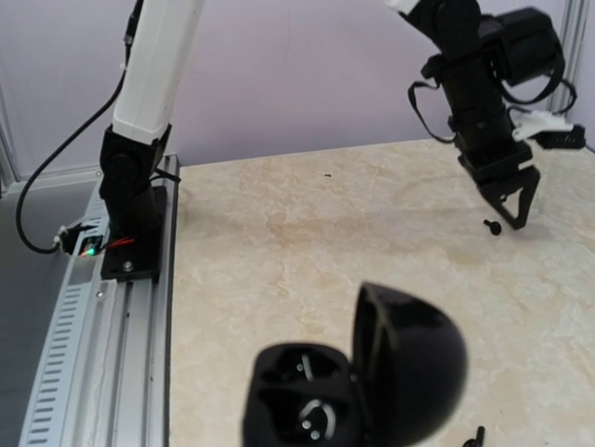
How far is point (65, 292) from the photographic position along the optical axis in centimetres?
50.8

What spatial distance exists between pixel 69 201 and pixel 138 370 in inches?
14.51

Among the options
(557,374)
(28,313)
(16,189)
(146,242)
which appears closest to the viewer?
(557,374)

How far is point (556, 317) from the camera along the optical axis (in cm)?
44.7

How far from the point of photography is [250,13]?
684mm

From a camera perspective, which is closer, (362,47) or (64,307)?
(64,307)

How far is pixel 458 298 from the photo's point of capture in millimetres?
479

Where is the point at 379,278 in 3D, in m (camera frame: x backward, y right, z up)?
(-0.511, 0.095, -0.060)

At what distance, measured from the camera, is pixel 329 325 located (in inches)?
18.07

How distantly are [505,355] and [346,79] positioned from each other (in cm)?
52.1

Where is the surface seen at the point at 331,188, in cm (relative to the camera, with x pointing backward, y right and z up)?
(-67.5, 5.5, 5.0)

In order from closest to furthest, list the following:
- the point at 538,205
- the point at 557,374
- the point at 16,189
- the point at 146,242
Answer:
the point at 557,374 → the point at 146,242 → the point at 538,205 → the point at 16,189

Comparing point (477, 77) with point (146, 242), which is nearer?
point (477, 77)

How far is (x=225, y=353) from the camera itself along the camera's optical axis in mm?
435

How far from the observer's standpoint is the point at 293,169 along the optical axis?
72.8 centimetres

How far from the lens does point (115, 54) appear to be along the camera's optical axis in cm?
68.1

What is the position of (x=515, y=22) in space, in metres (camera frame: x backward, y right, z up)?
(-0.416, 0.217, 0.196)

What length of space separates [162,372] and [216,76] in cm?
48.6

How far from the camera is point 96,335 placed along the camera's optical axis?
45.4cm

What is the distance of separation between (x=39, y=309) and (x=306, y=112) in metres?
0.516

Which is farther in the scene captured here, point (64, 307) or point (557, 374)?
point (64, 307)

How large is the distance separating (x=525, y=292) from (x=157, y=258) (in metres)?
0.416

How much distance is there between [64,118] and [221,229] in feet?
1.155
